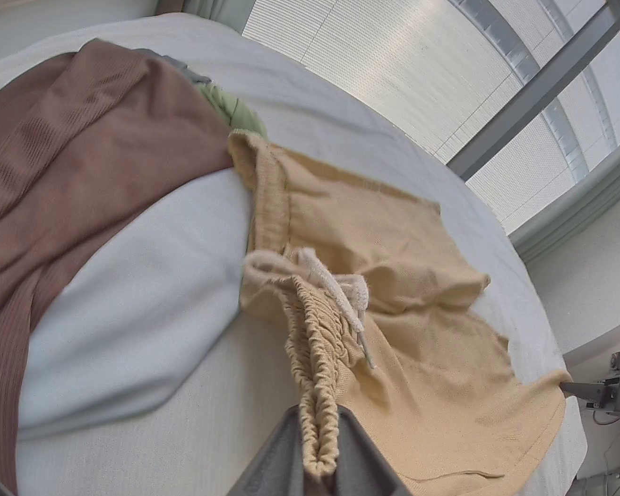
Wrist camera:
**What's the z-distance of the spot at column 535, row 254 from the camera (cm)?**
146.0 cm.

**Say the depth of the spot at column 94, row 195. (in cm)**
11.9 cm.

**What depth does the camera see the spot at column 526, row 360 at (cm)?**
38.6 cm.

**Seen from the camera, which is farther off, the spot at column 108, row 306 or the spot at column 200, row 319?**
The spot at column 200, row 319.

**Please compute the straight-line distance between the spot at column 472, row 399 and the spot at column 94, row 195. (in cm)**
39.5 cm.

**distance camera the spot at column 472, row 399
(in cm)**
21.8 cm.

